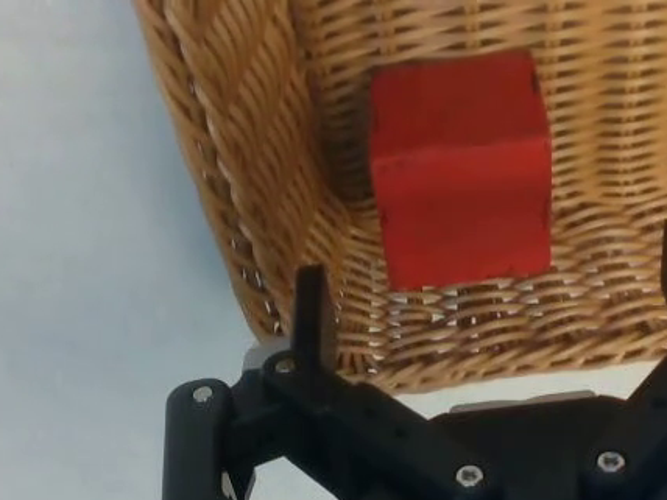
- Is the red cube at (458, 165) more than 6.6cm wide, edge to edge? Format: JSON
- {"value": false}
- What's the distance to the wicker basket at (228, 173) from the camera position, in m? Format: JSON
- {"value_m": 0.261}
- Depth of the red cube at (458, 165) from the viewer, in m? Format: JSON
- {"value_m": 0.262}
